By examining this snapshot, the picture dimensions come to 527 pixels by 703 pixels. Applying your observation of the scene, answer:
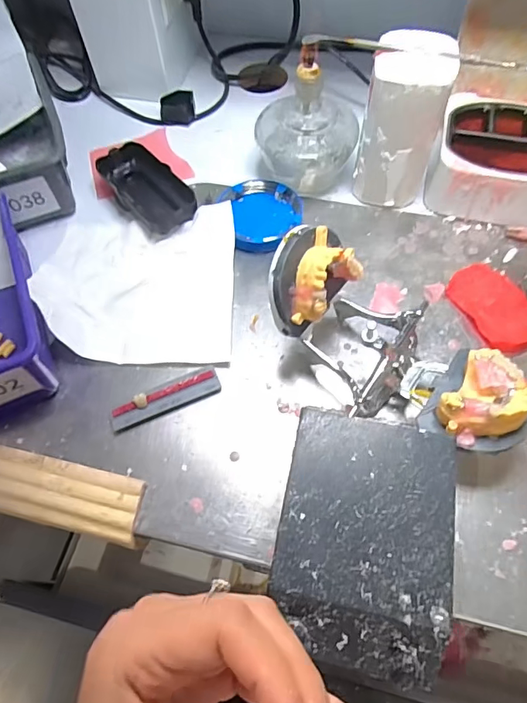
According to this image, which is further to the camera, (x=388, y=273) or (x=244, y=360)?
(x=388, y=273)

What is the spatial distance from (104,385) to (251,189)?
0.716 feet

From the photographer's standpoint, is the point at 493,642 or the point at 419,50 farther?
the point at 493,642

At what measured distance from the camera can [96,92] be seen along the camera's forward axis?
1.721ft

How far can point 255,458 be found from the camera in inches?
12.84

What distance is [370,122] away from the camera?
368mm

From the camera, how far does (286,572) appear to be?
8.42 inches

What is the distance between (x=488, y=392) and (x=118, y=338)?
0.27 metres

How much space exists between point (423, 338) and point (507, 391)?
0.302ft

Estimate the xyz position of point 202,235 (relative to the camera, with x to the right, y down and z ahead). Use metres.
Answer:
(-0.054, -0.102, 0.404)

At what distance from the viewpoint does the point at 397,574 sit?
21.1 cm

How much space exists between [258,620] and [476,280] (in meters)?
0.33

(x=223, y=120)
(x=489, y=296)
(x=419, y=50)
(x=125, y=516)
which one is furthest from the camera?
(x=223, y=120)

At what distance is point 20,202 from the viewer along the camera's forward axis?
1.310 ft

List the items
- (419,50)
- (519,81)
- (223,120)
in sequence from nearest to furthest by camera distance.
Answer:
1. (419,50)
2. (519,81)
3. (223,120)

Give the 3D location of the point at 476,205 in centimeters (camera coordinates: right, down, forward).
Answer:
(19.0, -13.0, 40.8)

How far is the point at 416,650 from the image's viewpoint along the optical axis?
0.20 meters

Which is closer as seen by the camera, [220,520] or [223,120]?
[220,520]

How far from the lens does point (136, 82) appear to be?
52.6 cm

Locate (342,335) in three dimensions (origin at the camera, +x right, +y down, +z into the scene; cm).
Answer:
(6.4, -1.3, 36.9)

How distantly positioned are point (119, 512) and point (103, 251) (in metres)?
0.23

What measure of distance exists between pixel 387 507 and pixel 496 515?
124mm

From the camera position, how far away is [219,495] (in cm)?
31.4
